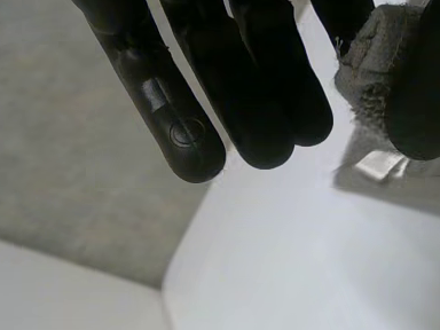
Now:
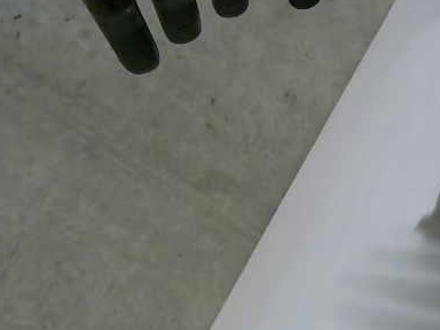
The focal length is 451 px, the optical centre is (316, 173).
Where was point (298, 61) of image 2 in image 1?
out of view
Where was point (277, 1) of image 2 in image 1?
out of view
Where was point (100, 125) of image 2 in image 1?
out of view
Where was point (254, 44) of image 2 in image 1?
out of view
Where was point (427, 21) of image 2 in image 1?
out of view
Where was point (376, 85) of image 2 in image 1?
out of view
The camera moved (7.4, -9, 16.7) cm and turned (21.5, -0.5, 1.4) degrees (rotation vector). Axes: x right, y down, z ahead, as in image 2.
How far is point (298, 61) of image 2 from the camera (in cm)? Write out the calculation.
Match in image 1: out of view, so can't triangulate
Estimated depth ≈ 73.1 cm
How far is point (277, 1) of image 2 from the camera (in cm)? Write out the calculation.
Match in image 1: out of view, so can't triangulate
Estimated depth ≈ 72.9 cm
